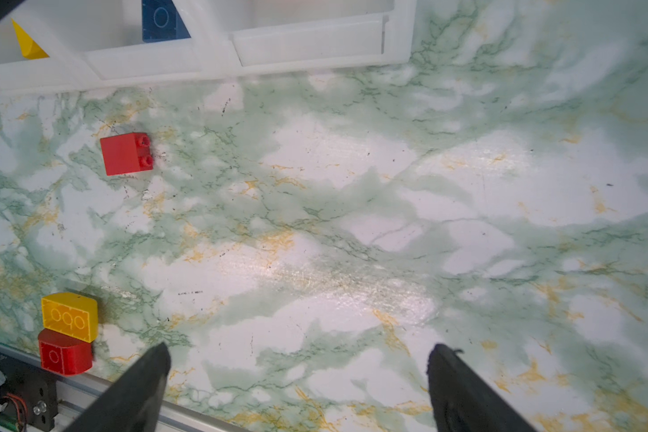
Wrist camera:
Sliding the red lego brick located at (x=128, y=157) straight sideways out of the frame, which way is the longer trip, left or right?
right

Suppose the image is a map with north at the bottom. Is the yellow lego located at (x=69, y=311) north of the red lego brick located at (x=128, y=157)?
yes

If the picture were mirrored top-to-bottom, would the yellow lego located at (x=69, y=311) then sit nearer the top edge than the red lego brick located at (x=128, y=157)?
yes

